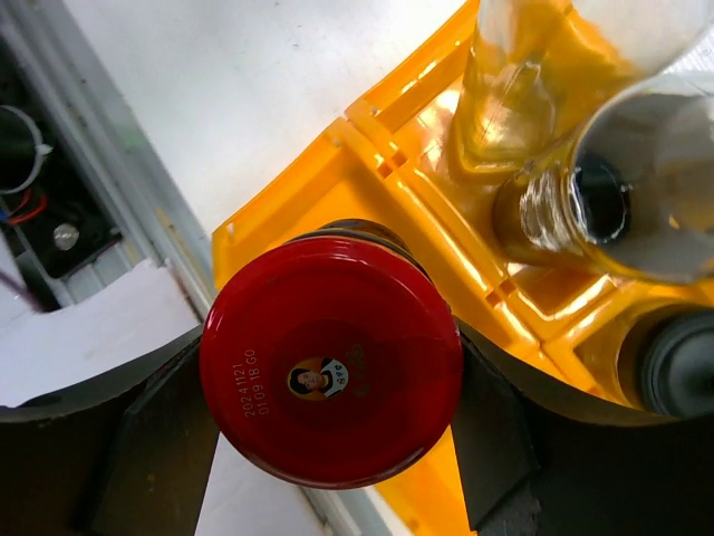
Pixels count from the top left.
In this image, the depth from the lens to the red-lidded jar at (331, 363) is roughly 4 inches.
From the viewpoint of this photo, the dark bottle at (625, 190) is 5 inches away.
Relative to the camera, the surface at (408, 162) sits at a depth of 9 inches.
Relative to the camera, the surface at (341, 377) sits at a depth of 4 inches.
